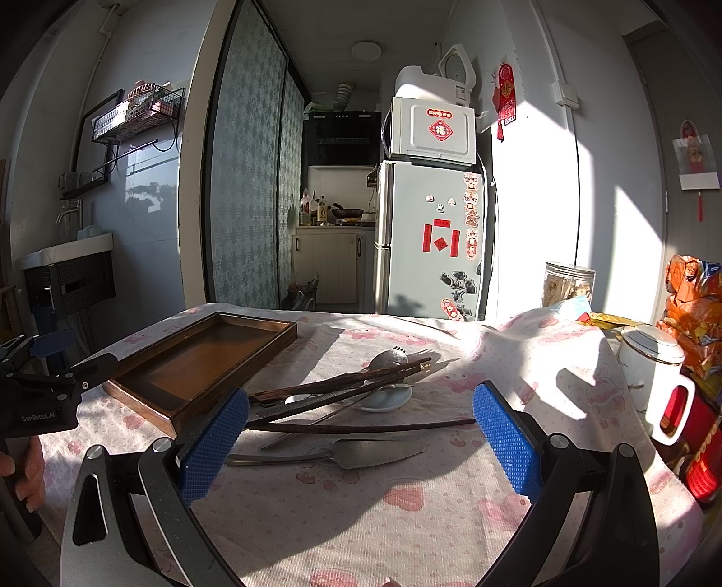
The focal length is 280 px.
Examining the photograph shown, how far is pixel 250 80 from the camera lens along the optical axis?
1.027m

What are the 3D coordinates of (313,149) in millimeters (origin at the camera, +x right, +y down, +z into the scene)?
(-462, -1530, 2414)

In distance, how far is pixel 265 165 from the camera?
148.2cm

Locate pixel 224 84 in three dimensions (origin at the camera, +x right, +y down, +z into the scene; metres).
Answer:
(-0.591, -0.960, 0.814)

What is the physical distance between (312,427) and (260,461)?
6.0 centimetres

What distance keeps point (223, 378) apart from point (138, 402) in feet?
0.343

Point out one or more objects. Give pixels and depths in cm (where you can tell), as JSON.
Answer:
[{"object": "small white spoon", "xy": [384, 400], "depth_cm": 27.9}, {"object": "serrated server", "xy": [343, 456], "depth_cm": 20.8}, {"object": "lidded mug", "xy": [650, 375]}, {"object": "worktop", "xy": [406, 519], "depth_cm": 14.7}, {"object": "metal spoon", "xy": [388, 359], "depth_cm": 35.3}]

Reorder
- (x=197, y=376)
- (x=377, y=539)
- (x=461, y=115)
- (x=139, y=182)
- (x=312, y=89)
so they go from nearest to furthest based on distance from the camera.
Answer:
(x=377, y=539)
(x=197, y=376)
(x=139, y=182)
(x=461, y=115)
(x=312, y=89)

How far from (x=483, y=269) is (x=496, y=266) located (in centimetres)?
5.3

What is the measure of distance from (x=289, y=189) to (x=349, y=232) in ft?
2.017

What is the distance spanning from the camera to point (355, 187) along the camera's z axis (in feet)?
8.292

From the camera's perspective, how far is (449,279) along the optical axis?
97.7 centimetres

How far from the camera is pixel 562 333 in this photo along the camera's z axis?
25.3 centimetres

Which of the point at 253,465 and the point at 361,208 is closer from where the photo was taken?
the point at 253,465

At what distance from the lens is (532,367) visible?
243mm

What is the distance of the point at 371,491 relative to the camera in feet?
0.573

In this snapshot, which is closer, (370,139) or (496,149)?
(496,149)

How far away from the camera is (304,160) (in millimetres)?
2458
